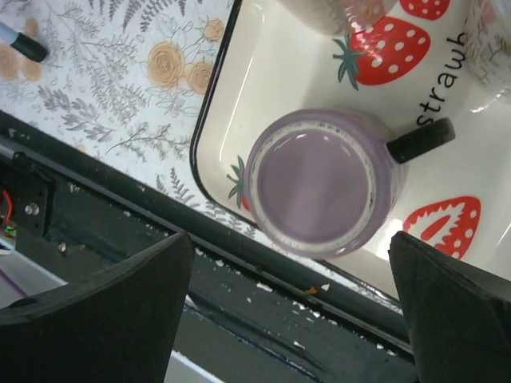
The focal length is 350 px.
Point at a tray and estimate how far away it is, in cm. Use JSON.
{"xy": [492, 187], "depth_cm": 22.9}
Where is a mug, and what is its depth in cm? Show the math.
Position in the image: (325, 175)
Edge pixels: (282, 116), (392, 207)
Span in pixels = sqrt((392 - 282)^2 + (207 - 116)^2) = 143 px
Physical span: about 7.4 cm
Depth = focal length * physical span / span in pixels = 350 * 7.4 / 143 = 18.1 cm
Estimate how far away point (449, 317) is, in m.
0.092
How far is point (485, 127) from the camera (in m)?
0.225
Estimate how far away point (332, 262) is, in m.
0.279
